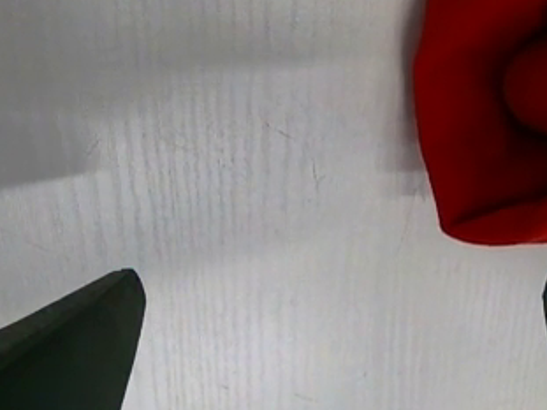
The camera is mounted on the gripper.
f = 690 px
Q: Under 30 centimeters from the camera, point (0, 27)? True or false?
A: true
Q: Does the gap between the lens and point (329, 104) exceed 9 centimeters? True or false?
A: true
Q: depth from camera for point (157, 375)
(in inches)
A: 8.4 inches
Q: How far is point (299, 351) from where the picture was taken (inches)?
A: 9.0 inches
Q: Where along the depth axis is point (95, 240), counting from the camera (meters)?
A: 0.186 meters
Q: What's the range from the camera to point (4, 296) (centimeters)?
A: 18.5 centimeters
